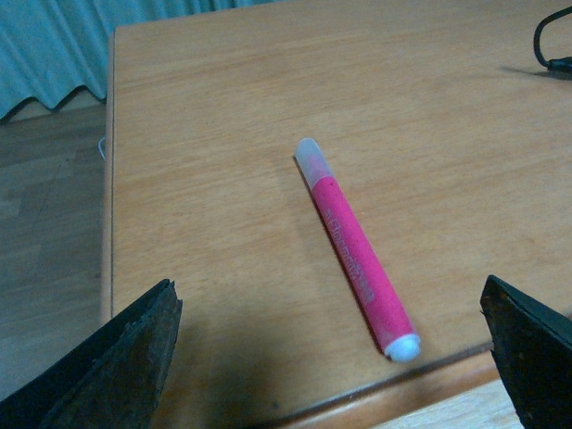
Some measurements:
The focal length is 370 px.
(1) What's the distance from my viewpoint to the marker @ 356,248?
A: 80.8 cm
B: 47.5 cm
C: 27.9 cm
D: 16.4 cm
Solution: D
(2) farther from camera: the point at 49,56 than the point at 177,78?
A: No
B: Yes
Solution: B
(3) Which one is deeper in the image, the point at 380,231 or the point at 16,90?
A: the point at 16,90
B: the point at 380,231
Solution: A
